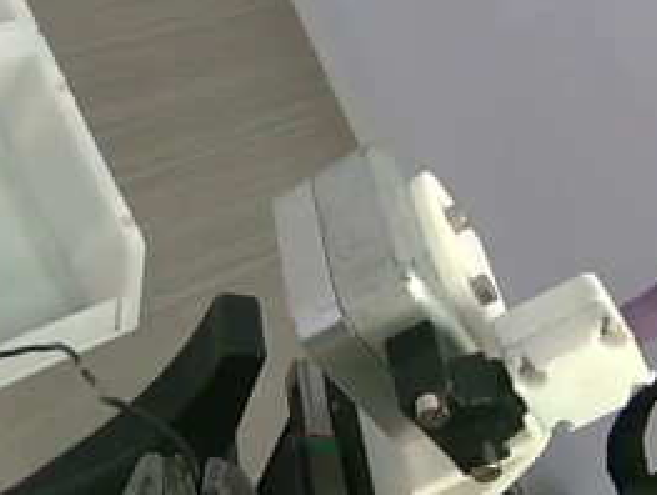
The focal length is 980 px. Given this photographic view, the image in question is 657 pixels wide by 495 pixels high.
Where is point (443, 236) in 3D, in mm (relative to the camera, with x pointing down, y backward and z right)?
(-2, -168, 19)

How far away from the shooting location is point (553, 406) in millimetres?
165

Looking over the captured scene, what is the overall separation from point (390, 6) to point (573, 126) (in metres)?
0.19

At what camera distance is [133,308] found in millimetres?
601

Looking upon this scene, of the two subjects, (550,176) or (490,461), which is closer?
(490,461)

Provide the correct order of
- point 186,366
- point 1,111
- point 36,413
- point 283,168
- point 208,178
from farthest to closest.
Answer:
point 283,168
point 208,178
point 1,111
point 36,413
point 186,366

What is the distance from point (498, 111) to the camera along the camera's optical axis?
0.79 meters

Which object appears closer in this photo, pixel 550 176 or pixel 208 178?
pixel 208 178

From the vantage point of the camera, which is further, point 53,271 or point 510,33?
point 510,33

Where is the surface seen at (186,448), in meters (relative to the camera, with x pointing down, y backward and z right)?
(0.048, -0.227, -0.034)

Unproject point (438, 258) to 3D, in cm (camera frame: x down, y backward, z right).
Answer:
(0.2, -16.3, 1.8)

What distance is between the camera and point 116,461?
23.3 centimetres

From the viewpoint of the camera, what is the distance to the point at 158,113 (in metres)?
0.72

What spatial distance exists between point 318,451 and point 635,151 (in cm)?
57.1

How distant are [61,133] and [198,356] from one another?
390mm

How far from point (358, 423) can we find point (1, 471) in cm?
41.1

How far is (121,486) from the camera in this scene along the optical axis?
0.24 m

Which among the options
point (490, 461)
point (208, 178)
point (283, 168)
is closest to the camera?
point (490, 461)

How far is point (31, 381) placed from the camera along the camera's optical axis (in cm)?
58.7

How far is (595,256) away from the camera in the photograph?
766 millimetres

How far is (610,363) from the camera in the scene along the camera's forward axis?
6.23 inches

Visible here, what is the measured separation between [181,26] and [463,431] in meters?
0.64

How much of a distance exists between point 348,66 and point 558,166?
0.651ft
